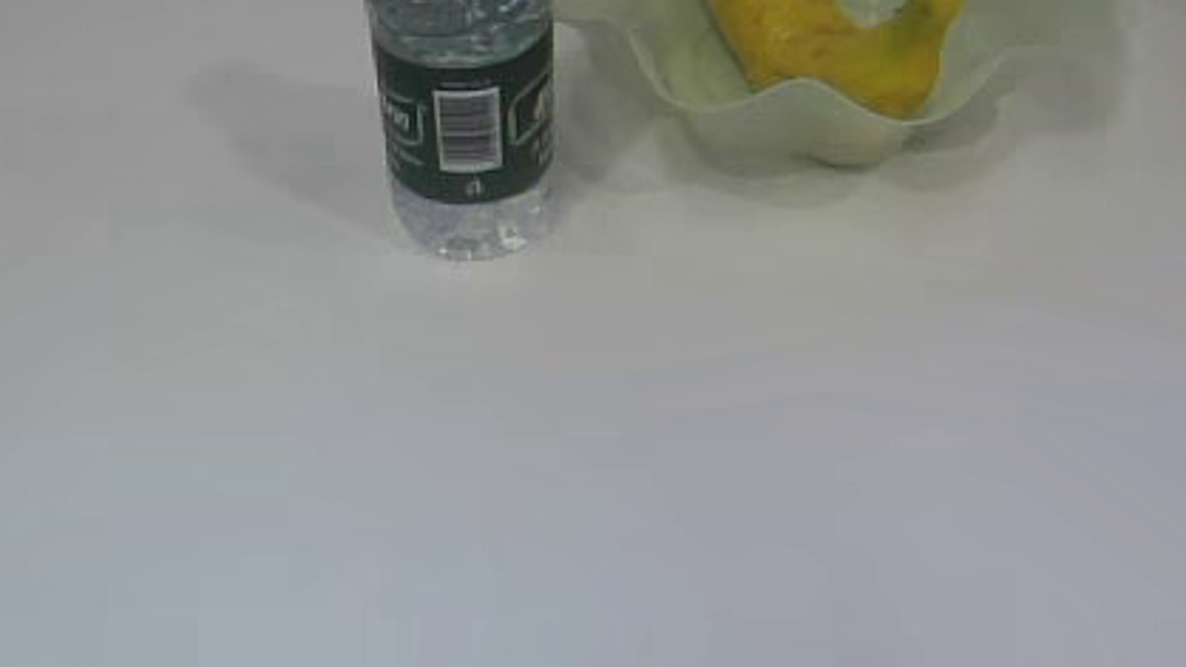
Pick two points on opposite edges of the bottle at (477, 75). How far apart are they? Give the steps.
Actual size: about 5.5 cm
Edges: (378, 75), (551, 75)
Size in the image = 551 - 378 = 173 px
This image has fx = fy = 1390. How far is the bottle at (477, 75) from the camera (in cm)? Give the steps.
Distance = focal length * actual size / size in the image = 1390 * 5.5 / 173 = 44.2 cm
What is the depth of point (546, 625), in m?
0.390
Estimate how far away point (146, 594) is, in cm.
40.6
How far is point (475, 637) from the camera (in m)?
0.389
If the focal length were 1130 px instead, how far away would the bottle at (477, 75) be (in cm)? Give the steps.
Distance = focal length * actual size / size in the image = 1130 * 5.5 / 173 = 35.9 cm
